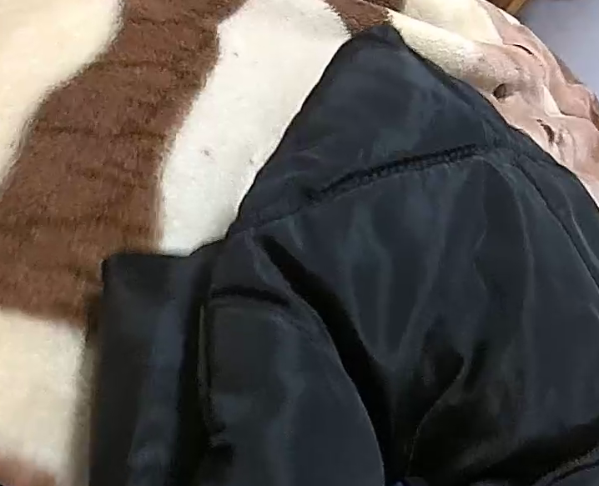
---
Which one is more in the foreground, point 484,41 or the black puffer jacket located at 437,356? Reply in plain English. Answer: The black puffer jacket located at 437,356.
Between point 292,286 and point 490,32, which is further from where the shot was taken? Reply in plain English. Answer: Point 490,32.
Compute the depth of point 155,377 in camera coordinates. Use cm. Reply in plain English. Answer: Around 11.3 cm.
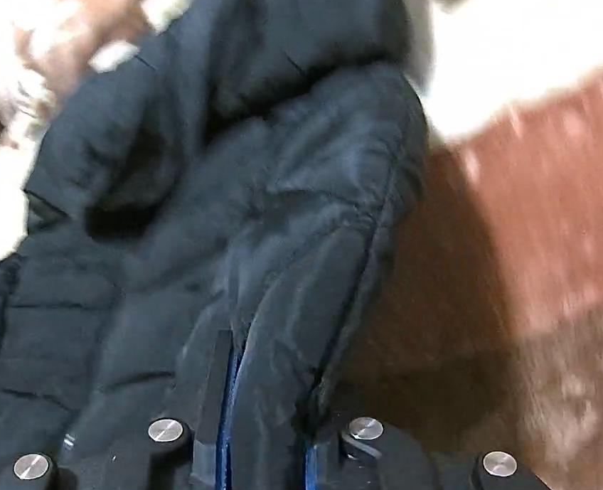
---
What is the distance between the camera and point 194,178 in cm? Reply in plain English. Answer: Roughly 33.2 cm.
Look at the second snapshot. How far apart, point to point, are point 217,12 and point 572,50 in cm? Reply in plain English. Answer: About 26.8 cm apart.
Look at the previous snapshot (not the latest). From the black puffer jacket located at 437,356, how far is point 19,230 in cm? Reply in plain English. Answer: Somewhere around 12.9 cm.
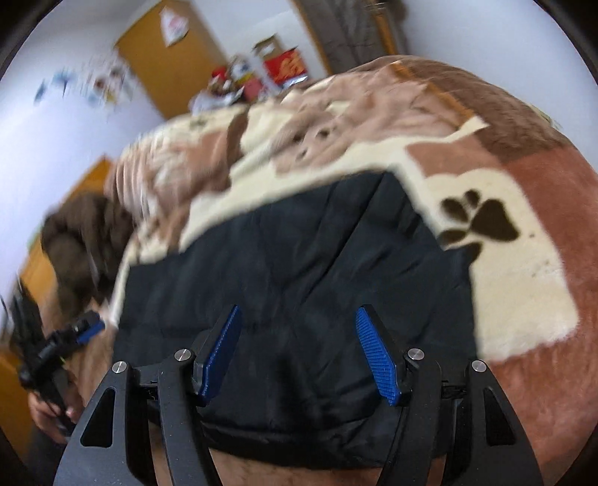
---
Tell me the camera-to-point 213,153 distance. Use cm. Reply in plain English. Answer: It's roughly 59.3 cm from the lens.
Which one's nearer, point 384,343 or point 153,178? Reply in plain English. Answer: Closer: point 384,343
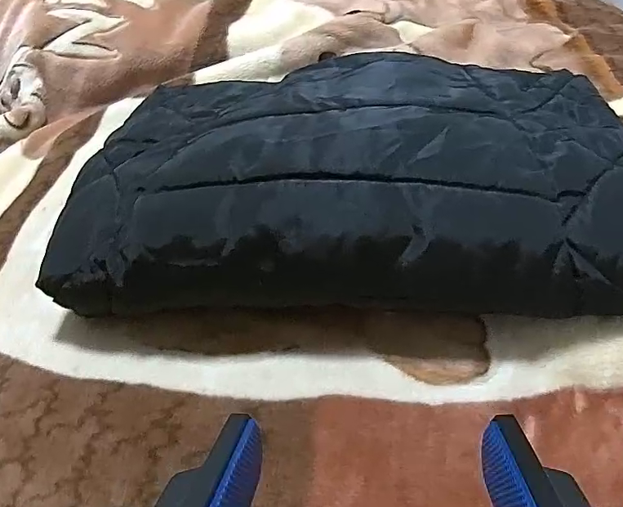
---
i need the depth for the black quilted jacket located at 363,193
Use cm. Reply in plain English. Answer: 31.8 cm, roughly.
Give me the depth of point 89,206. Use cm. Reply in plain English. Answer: Somewhere near 38.7 cm.
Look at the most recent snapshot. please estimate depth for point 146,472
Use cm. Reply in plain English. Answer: Roughly 28.3 cm.
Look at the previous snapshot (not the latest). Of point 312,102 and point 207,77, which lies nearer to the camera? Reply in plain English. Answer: Point 312,102 sits closer.
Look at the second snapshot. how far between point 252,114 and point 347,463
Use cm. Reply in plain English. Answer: Close to 29.5 cm.
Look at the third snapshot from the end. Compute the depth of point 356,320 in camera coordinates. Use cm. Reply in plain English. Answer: 10.8 cm or so.
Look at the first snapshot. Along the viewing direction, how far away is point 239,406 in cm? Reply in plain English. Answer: It's roughly 9.8 cm from the lens.
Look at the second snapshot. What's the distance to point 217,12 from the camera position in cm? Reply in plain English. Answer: 31.2 cm from the camera.
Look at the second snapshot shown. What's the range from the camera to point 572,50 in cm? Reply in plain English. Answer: Roughly 22.9 cm from the viewpoint.
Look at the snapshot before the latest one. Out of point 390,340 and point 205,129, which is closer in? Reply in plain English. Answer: Point 390,340, I think.
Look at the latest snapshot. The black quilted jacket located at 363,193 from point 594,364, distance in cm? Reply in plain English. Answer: About 20.0 cm apart.
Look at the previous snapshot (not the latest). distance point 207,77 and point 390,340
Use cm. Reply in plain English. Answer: About 245.0 cm, straight-line.
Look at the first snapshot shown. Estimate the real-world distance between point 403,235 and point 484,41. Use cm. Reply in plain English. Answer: About 50.8 cm apart.
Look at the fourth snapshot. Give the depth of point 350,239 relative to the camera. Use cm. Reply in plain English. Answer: Roughly 31.2 cm.
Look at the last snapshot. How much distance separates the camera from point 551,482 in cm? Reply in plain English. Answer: About 8.1 cm.
